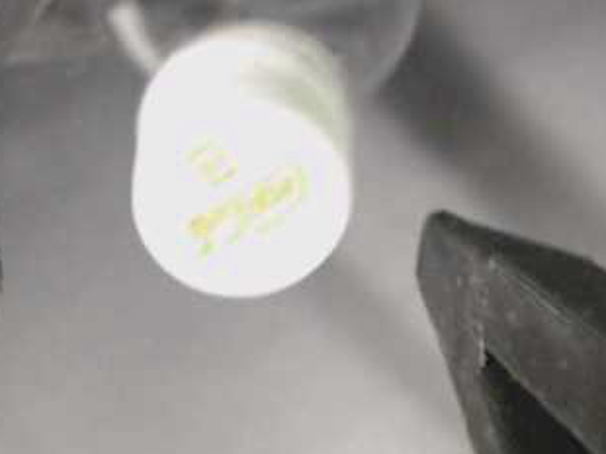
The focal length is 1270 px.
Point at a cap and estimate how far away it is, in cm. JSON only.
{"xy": [243, 118], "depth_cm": 17.7}
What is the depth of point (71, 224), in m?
0.423
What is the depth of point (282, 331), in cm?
44.0
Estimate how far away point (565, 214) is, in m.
0.409
